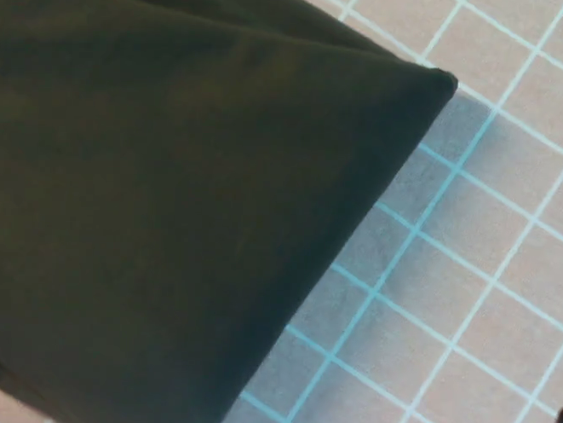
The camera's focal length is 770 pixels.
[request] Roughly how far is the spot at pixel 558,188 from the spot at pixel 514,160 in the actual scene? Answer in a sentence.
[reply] Between the spot at pixel 558,188 and the spot at pixel 514,160, the distance is 28 mm.
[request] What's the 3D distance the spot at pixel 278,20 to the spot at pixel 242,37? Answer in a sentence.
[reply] Between the spot at pixel 278,20 and the spot at pixel 242,37, the distance is 22 mm.
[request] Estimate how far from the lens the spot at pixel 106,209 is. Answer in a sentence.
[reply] The spot at pixel 106,209 sits 402 mm from the camera.
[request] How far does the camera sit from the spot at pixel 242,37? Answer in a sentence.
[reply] The distance from the camera to the spot at pixel 242,37 is 418 mm.
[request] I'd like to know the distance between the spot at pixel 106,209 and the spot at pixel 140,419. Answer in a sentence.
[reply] A straight line from the spot at pixel 106,209 to the spot at pixel 140,419 would be 108 mm long.
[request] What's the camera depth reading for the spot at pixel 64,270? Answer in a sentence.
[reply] From where the picture was taken, the spot at pixel 64,270 is about 397 mm away.
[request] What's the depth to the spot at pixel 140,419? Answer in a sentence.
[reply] From the lens, the spot at pixel 140,419 is about 367 mm away.
